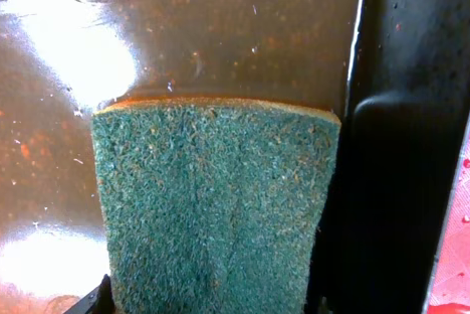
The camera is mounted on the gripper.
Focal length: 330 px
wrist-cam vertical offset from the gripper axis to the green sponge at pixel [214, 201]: Up 3 cm.
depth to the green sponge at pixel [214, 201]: 8 cm.
